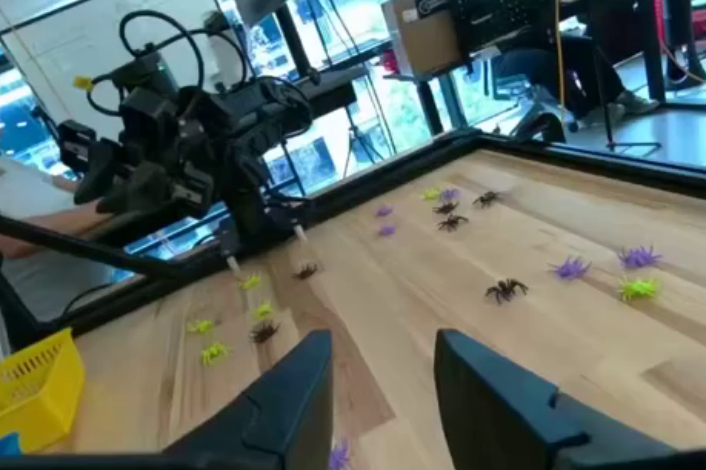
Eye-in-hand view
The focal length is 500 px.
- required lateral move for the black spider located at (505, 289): Right.
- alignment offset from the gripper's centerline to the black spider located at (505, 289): Right by 12.6 cm, then down by 11.2 cm.
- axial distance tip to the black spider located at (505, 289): 29.0 cm.
